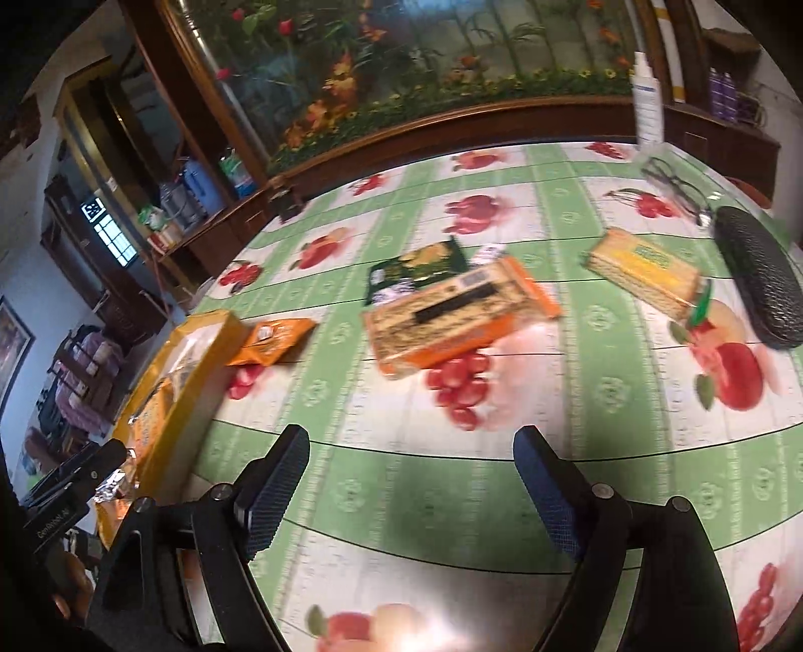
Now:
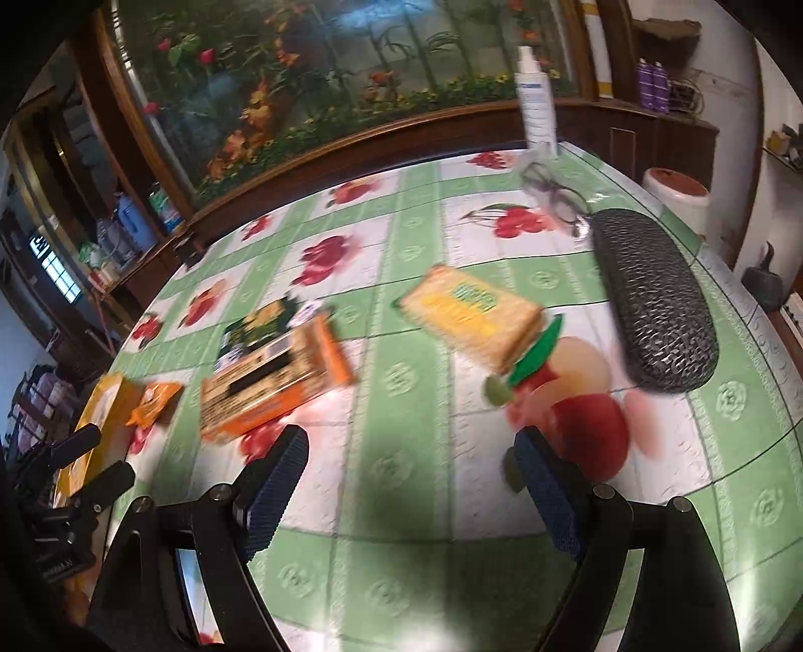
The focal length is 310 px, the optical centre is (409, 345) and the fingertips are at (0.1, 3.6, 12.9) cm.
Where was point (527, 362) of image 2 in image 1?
[696, 313]
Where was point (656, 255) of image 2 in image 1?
[767, 246]
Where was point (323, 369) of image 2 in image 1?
[534, 301]
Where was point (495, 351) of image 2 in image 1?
[679, 300]
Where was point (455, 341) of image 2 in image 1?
[642, 291]
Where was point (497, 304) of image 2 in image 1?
[671, 264]
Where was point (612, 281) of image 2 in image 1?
[738, 261]
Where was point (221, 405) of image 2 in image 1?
[406, 333]
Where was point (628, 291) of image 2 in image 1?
[756, 267]
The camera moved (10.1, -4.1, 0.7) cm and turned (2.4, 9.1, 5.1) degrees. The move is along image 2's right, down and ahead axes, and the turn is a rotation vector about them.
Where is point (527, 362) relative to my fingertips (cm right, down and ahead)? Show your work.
Same point in image 1: (696, 313)
Lens distortion: too large to triangulate
Estimated depth ≈ 15.7 cm
Right of the camera ≈ 6.3 cm
Down from the camera ≈ 0.9 cm
Offset = (right, down, depth) - fingertips = (6.3, 0.9, 15.7) - (0.1, 3.6, 12.9) = (6.2, -2.7, 2.8) cm
Between the fingers? no
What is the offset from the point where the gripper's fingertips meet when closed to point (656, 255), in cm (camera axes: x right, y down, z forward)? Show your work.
Same point in image 1: (767, 246)
Lens distortion: too large to triangulate
Estimated depth ≈ 14.1 cm
Right of the camera ≈ 15.4 cm
Down from the camera ≈ -5.6 cm
Offset = (right, down, depth) - fingertips = (15.4, -5.6, 14.1) - (0.1, 3.6, 12.9) = (15.3, -9.2, 1.2) cm
Between the fingers? no
